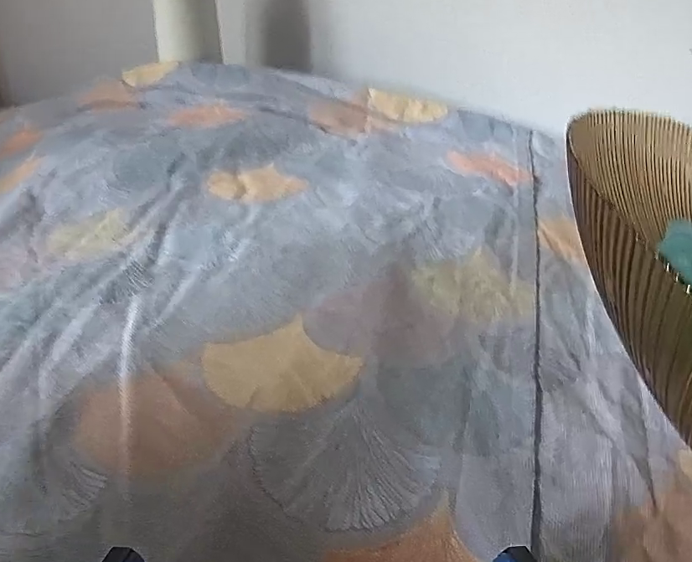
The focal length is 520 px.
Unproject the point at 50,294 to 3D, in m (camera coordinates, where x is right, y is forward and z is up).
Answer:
(-0.134, 0.210, 0.000)

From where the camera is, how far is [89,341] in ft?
0.608

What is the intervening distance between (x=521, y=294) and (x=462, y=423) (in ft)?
0.264

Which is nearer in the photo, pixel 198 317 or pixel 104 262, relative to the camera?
pixel 198 317

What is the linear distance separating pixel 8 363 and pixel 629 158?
0.958 feet

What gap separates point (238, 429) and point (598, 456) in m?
0.118

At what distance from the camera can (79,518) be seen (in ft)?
0.407

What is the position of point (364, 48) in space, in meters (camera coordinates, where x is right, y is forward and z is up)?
(0.017, 0.404, 0.199)

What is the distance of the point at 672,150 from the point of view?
9.20 inches

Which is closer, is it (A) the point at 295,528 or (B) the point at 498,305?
(A) the point at 295,528

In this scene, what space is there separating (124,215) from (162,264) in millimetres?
60

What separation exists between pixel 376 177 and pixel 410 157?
37 millimetres

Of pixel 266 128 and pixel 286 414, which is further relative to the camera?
pixel 266 128

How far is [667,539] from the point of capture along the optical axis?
0.404 ft

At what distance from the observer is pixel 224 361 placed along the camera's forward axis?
0.177 m

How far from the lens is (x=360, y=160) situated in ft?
1.037

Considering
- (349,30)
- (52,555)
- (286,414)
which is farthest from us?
(349,30)

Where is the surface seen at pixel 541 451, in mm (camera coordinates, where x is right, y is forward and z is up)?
(63, 150, -51)

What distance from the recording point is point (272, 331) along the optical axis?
19.0cm

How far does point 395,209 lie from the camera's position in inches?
10.50

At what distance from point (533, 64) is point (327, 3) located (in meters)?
0.169

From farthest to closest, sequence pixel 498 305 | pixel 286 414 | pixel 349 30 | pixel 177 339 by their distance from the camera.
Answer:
pixel 349 30, pixel 498 305, pixel 177 339, pixel 286 414

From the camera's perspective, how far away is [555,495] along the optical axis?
137 millimetres
